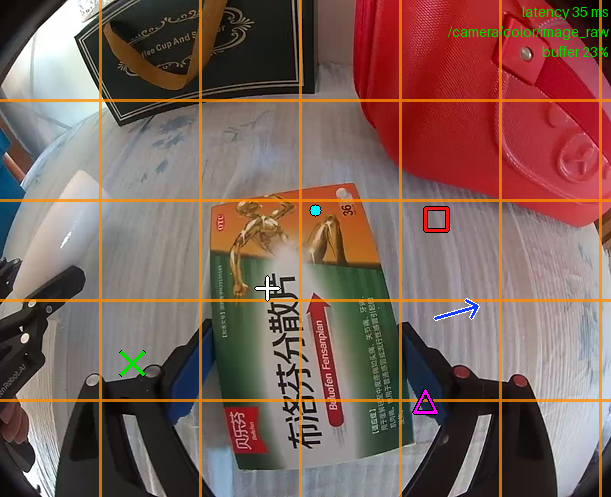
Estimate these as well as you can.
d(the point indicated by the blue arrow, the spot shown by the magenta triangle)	93 millimetres
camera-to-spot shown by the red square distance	152 millimetres
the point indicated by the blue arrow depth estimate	127 millimetres
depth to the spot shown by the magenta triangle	71 millimetres
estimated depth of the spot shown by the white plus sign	112 millimetres
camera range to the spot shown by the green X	116 millimetres
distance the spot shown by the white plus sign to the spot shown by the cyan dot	51 millimetres
